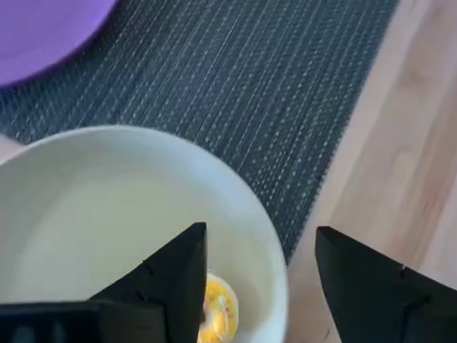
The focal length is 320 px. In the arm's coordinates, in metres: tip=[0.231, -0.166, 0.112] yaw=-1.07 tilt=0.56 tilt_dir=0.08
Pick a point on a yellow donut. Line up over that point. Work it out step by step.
Yellow donut: pixel (217, 311)
Spot straight below the gripper: (215, 236)
Error right in the picture ≈ -0.001 m
Error up in the picture ≈ -0.043 m
Picture right, in the arm's axes = (cos(yaw), sin(yaw)) = (cos(-1.07), sin(-1.07)) = (0.480, -0.877)
Picture up, in the arm's axes = (-sin(yaw), cos(yaw)) = (0.877, 0.480)
Move = error right · picture right + error up · picture up = -0.001 · (0.480, -0.877) + (-0.043) · (0.877, 0.480) = (-0.038, -0.020) m
New position = tip + move = (0.231, -0.166) + (-0.038, -0.020) = (0.193, -0.186) m
Length of the move = √((-0.038)² + (-0.020)²) = 0.043 m
Lined up before the move (within 0.02 m)? 0.043 ≥ 0.02, so no
